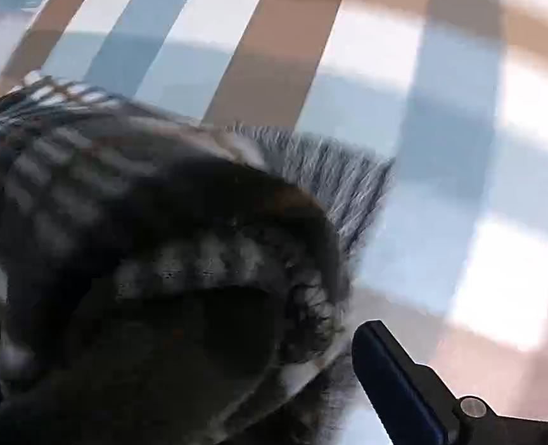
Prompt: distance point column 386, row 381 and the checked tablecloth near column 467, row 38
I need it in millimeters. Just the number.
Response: 217

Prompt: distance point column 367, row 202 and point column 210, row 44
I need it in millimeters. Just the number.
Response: 145

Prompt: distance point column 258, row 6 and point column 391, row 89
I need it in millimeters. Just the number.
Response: 109

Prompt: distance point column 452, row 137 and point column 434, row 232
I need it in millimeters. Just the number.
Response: 53

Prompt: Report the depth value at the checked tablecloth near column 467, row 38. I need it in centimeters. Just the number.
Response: 20.9

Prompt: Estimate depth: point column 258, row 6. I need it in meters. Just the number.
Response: 0.239

